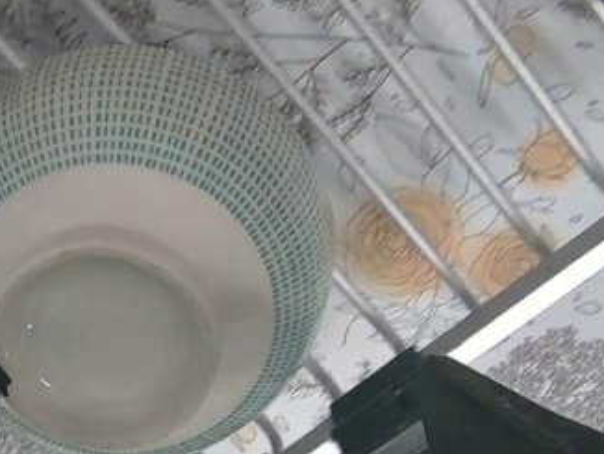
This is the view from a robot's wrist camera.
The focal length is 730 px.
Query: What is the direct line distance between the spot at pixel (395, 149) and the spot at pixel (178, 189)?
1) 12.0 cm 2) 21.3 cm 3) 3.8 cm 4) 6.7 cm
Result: 1
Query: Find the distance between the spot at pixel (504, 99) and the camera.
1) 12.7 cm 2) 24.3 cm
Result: 2
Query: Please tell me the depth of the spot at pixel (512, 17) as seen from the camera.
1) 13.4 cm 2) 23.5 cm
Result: 2
